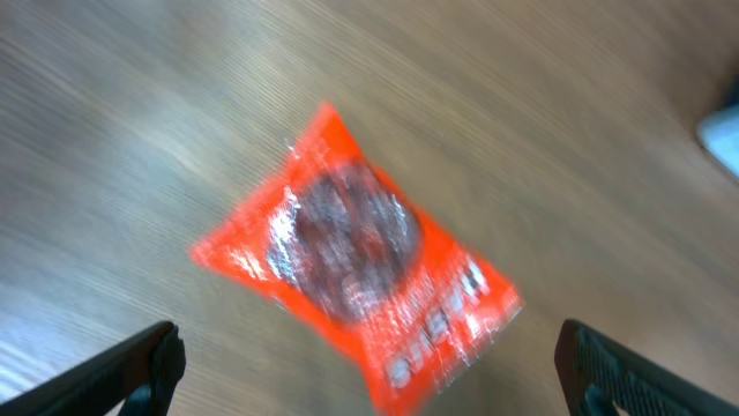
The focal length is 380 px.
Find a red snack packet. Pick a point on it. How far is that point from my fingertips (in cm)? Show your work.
Where the fingertips would meet: pixel (367, 341), depth: about 9.5 cm
Red snack packet: pixel (327, 243), depth: about 23.4 cm
Forward = object depth - fingertip depth = 23.4 - 9.5 = 13.9 cm
Right of the fingertips: about -2.6 cm
Down from the fingertips: about -1.2 cm
Distance = sqrt(forward^2 + right^2 + down^2) = sqrt(13.9^2 + (-2.6)^2 + (-1.2)^2) = 14.2 cm
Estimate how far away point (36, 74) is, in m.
0.199
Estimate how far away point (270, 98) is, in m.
0.226
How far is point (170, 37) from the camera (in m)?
0.213
